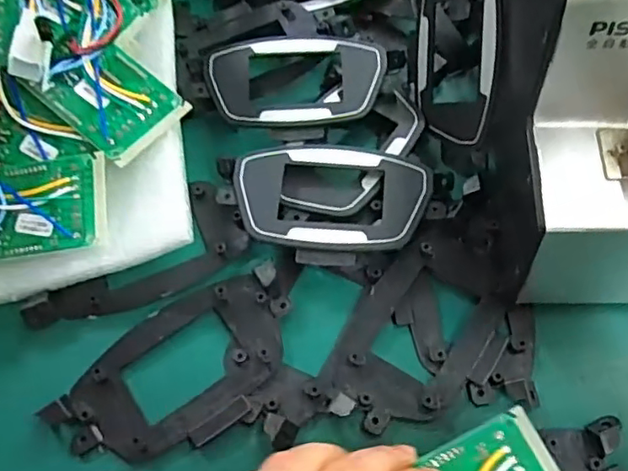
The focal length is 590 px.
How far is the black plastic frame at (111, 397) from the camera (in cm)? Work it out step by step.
Opposite edges: (71, 451), (285, 301)
Physical span ≈ 12.5 cm
Span in pixels = √((285 - 71)² + (451 - 301)²) = 261 px
Distance from the camera = focal length × physical span / span in pixels = 590 × 12.5 / 261 = 28.3 cm
